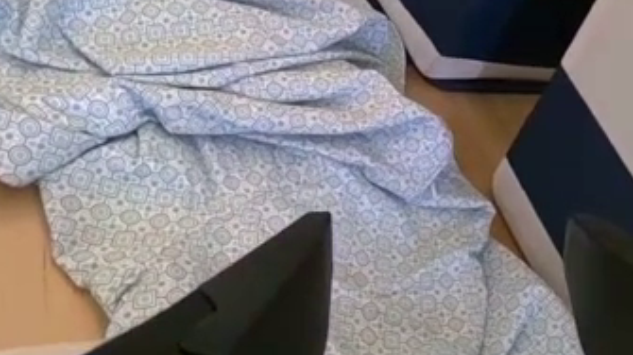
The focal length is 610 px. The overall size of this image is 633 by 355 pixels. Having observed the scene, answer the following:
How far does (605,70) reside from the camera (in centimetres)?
26.2

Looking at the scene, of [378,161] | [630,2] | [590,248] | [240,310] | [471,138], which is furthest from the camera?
[471,138]

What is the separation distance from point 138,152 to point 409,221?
0.419ft

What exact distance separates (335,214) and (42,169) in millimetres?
121

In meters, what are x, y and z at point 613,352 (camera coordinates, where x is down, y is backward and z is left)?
(0.025, -0.085, -0.043)

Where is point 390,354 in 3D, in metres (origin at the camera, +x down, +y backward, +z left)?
(0.071, -0.251, -0.031)

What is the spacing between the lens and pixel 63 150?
25.2 cm

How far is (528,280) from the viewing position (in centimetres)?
27.7

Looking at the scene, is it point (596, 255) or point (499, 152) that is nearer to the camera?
point (596, 255)

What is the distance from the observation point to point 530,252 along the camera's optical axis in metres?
0.320

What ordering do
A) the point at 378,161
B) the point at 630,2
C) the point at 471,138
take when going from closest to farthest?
the point at 630,2
the point at 378,161
the point at 471,138

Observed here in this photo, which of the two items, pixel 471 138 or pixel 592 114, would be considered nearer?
pixel 592 114

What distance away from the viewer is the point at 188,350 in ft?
0.208

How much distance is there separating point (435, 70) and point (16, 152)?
0.247 meters

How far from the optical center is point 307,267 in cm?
8.5

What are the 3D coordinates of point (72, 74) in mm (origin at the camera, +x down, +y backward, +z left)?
(-43, -269, 100)

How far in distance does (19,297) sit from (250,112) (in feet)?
0.367

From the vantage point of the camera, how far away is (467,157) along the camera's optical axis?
368 millimetres

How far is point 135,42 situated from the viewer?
0.915ft

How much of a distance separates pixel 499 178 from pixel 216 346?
30.2cm

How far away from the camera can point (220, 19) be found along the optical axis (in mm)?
293

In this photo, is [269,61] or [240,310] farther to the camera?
[269,61]

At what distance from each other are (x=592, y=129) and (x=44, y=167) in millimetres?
233
